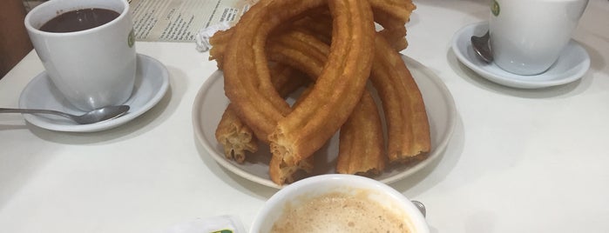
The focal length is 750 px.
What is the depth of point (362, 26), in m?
0.648
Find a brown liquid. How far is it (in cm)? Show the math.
Position in the image: (79, 20)
Endpoints: (40, 28), (119, 14)
Span in pixels = sqrt((119 - 40)**2 + (28 - 14)**2) = 80 px
Actual span ~ 7.5 cm
Depth = focal length * actual span / span in pixels = 750 * 7.5 / 80 = 70.3 cm
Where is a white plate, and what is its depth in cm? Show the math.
Position in the image: (258, 166)
Endpoints: (198, 135), (454, 122)
Span in pixels = sqrt((454 - 198)**2 + (135 - 122)**2) = 256 px
Actual span ~ 22.7 cm
Depth = focal length * actual span / span in pixels = 750 * 22.7 / 256 = 66.5 cm
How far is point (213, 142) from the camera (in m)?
0.642
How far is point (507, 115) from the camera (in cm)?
70.8
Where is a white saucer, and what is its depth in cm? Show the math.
Position in the image: (56, 101)
Endpoints: (24, 115), (167, 85)
Span in pixels = sqrt((167 - 24)**2 + (115 - 85)**2) = 146 px
Actual span ~ 14.4 cm
Depth = focal length * actual span / span in pixels = 750 * 14.4 / 146 = 74.0 cm
